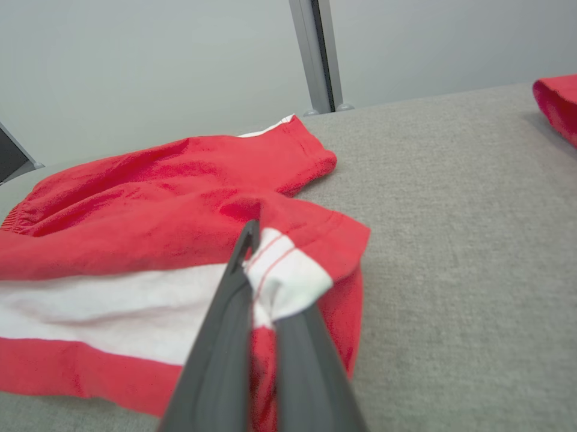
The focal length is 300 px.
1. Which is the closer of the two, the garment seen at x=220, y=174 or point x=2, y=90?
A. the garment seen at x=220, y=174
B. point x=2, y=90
A
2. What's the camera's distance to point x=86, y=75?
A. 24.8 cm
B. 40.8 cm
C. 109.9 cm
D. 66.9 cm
D
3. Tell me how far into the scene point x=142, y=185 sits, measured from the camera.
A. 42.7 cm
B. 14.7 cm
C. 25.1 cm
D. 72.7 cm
C
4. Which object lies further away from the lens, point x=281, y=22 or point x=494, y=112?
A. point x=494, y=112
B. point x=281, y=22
B
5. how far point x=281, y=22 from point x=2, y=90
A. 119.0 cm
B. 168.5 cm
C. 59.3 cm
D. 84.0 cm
D
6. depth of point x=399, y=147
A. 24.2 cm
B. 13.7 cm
A
